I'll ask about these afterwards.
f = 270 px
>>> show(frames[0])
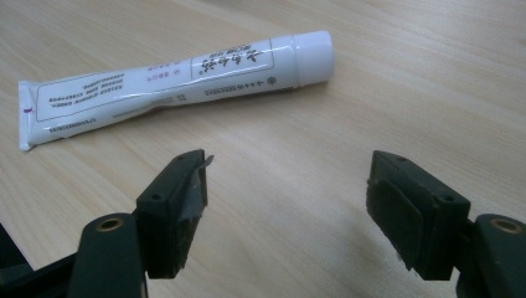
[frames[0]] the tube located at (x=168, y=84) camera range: 14.8 cm
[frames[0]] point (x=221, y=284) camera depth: 11.9 cm
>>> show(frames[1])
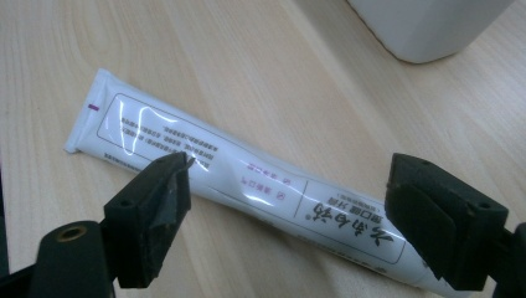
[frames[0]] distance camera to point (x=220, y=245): 12.8 cm
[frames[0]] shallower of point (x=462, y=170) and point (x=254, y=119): point (x=462, y=170)
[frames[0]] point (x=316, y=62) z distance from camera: 14.2 cm
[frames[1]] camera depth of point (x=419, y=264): 10.7 cm
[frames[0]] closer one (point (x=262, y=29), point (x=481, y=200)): point (x=481, y=200)
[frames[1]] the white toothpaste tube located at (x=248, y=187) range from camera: 11.7 cm
